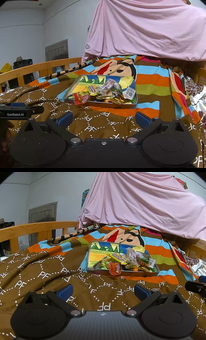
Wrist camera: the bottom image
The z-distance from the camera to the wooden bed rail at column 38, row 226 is 16.4 inches.
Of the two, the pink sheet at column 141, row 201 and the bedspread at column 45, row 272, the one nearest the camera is the bedspread.
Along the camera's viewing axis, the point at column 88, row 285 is 11.4 inches out.
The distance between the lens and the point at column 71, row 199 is 44.1 inches.
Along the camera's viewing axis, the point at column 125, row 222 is 31.0 inches out.
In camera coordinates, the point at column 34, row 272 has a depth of 8.7 inches.
